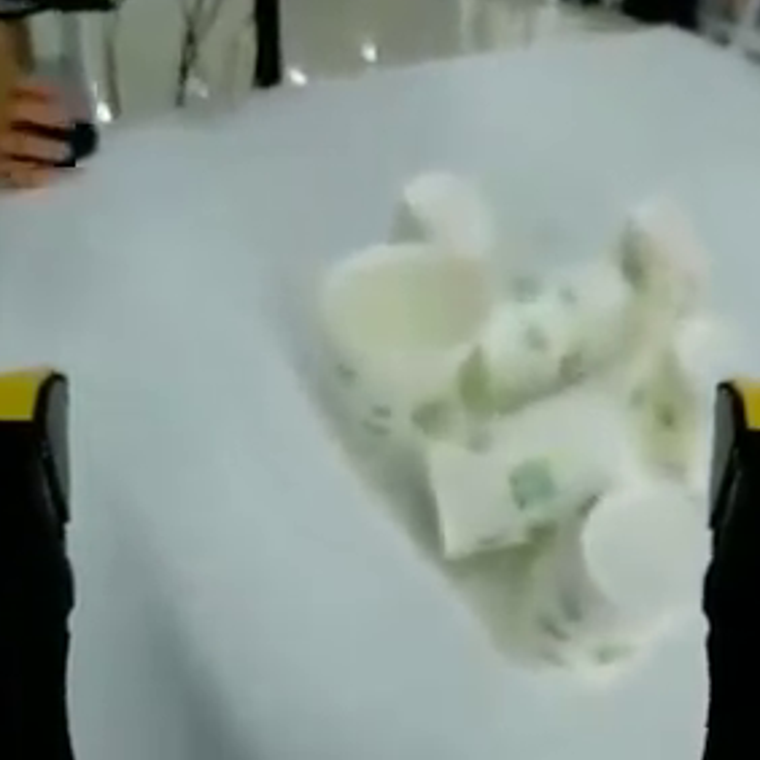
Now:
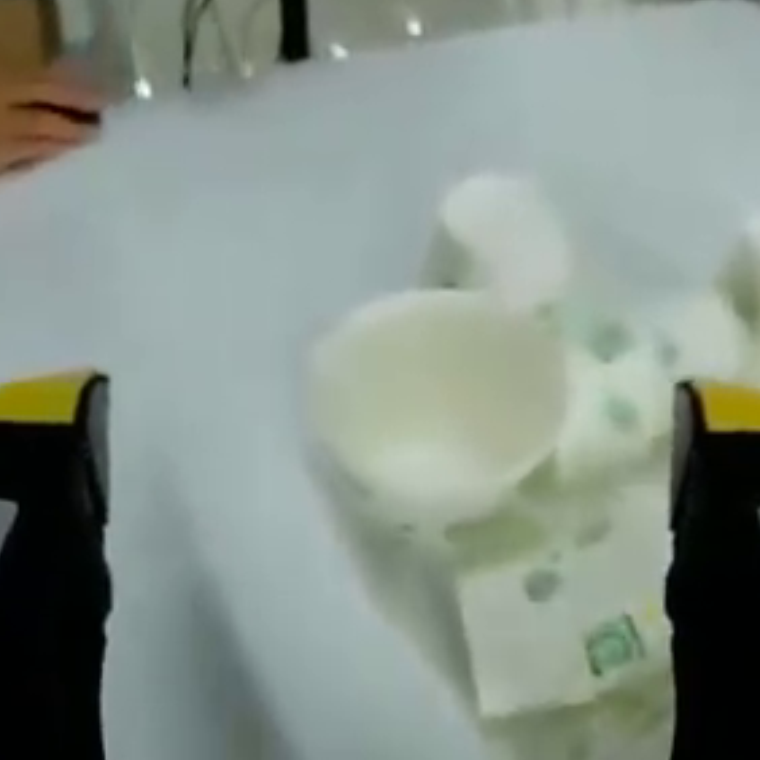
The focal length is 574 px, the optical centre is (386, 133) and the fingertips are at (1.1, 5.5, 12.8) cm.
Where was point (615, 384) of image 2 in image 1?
[531, 317]
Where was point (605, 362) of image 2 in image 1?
[521, 302]
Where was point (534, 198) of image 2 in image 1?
[474, 194]
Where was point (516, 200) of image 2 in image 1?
[460, 190]
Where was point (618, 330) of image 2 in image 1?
[533, 283]
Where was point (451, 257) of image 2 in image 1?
[411, 225]
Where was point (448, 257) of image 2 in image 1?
[408, 225]
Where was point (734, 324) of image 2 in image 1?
[621, 280]
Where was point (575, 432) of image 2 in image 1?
[501, 347]
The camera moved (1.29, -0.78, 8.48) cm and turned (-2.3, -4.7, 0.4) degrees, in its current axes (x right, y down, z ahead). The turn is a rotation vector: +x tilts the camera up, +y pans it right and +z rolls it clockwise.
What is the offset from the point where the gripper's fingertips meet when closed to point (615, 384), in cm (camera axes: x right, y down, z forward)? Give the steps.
In image 1: (531, 317)
Lens distortion: too large to triangulate
Depth ≈ 17.1 cm
Right of the camera ≈ 7.8 cm
Down from the camera ≈ 8.6 cm
From the fingertips = (right, down, depth) - fingertips = (7.8, 8.6, 17.1) - (1.1, 5.5, 12.8) = (6.7, 3.1, 4.3) cm
Between the fingers? no
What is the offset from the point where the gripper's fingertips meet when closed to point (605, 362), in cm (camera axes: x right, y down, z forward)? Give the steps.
In image 1: (521, 302)
Lens distortion: too large to triangulate
Depth ≈ 17.8 cm
Right of the camera ≈ 7.6 cm
Down from the camera ≈ 8.0 cm
From the fingertips = (right, down, depth) - fingertips = (7.6, 8.0, 17.8) - (1.1, 5.5, 12.8) = (6.5, 2.5, 5.0) cm
Between the fingers? no
